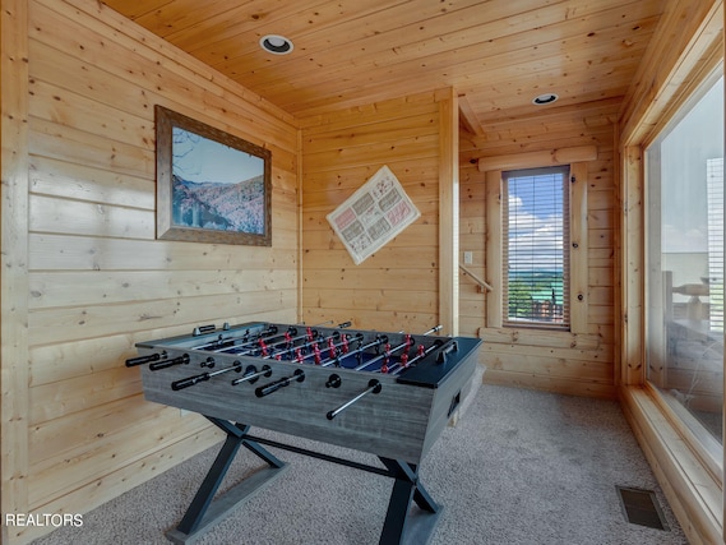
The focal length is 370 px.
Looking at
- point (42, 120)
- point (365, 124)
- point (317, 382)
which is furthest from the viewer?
point (365, 124)

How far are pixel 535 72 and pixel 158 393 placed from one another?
116 inches

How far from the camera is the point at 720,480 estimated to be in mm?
1528

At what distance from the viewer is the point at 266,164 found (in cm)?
296

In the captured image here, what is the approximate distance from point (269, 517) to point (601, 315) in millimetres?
3154

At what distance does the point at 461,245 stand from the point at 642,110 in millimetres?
1886

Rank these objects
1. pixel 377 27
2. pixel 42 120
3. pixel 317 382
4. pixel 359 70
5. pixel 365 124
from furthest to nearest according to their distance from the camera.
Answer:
pixel 365 124 → pixel 359 70 → pixel 377 27 → pixel 42 120 → pixel 317 382

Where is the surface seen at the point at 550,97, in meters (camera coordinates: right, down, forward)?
(1.50, -1.40, 2.92)

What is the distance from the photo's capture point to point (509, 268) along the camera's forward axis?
372 cm

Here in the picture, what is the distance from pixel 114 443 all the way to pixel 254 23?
237cm

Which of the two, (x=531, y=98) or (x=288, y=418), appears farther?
(x=531, y=98)

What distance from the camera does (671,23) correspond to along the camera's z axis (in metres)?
1.78

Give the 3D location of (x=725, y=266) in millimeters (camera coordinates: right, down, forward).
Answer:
(1186, -21, 1172)

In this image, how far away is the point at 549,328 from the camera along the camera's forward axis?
3559 mm

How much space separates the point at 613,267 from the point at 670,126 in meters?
1.40

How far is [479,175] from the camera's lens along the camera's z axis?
12.4ft

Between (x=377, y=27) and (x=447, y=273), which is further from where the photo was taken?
(x=447, y=273)

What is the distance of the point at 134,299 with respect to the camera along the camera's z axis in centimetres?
210

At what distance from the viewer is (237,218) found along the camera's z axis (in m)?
2.72

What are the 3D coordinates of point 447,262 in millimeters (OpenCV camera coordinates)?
(628, -77, 2732)

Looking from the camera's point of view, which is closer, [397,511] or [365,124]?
[397,511]

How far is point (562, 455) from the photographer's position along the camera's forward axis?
2300 mm

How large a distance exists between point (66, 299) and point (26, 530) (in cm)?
100
